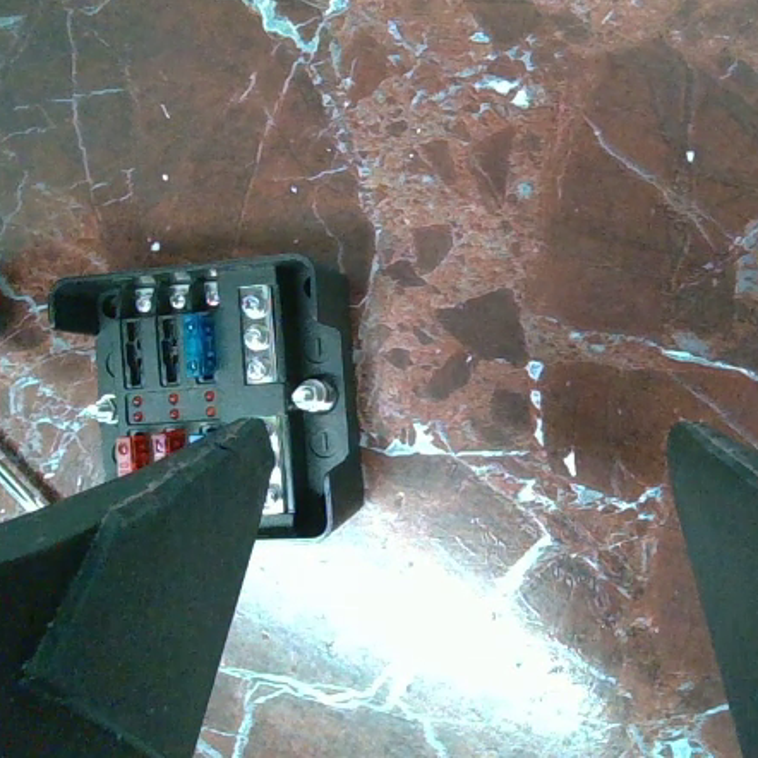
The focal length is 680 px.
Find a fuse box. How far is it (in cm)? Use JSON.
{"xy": [206, 345], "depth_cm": 20.5}
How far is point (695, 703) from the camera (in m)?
0.211
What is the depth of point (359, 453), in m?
0.225
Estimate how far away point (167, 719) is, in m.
0.098
